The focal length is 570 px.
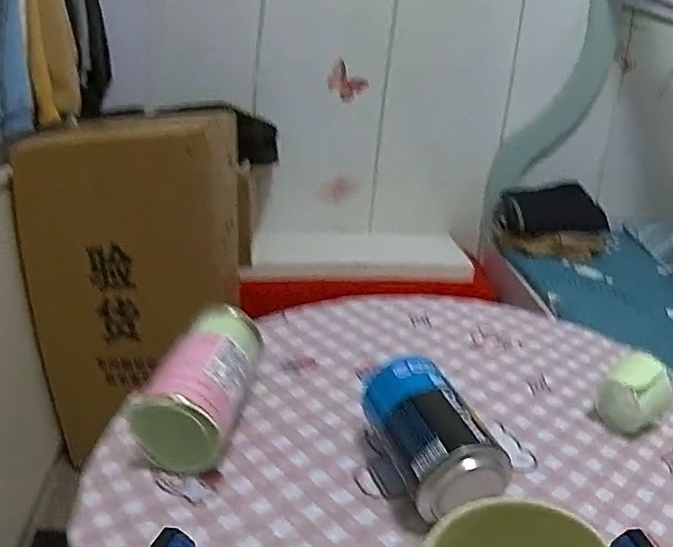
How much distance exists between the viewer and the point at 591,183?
1867 mm

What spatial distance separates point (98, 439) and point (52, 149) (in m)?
0.711

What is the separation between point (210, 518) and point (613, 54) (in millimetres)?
1928

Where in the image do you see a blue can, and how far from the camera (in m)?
[434, 437], 0.325 m

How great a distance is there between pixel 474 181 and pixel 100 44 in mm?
1264

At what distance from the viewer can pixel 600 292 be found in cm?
142.5

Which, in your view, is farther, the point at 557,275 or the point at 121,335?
the point at 557,275

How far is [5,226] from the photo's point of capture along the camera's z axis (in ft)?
3.450

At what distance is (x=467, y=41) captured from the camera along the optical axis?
1.680 meters

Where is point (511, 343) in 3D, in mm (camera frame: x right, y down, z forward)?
(180, 70, 562)

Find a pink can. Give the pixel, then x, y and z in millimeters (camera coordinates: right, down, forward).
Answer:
[199,401], at (-91, 81, 357)

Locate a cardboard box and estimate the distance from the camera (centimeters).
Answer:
(125, 267), 113.0 centimeters

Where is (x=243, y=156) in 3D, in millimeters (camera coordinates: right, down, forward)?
(-258, -330, 1542)

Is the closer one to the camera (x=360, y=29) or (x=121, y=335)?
(x=121, y=335)

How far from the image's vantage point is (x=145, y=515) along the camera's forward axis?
33.3cm

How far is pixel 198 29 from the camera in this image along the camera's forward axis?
5.288 feet

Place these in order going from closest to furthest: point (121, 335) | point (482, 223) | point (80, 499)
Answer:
point (80, 499) < point (121, 335) < point (482, 223)

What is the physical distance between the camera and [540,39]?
1677 mm

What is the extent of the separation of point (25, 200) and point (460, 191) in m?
1.342

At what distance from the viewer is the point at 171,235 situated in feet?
3.642
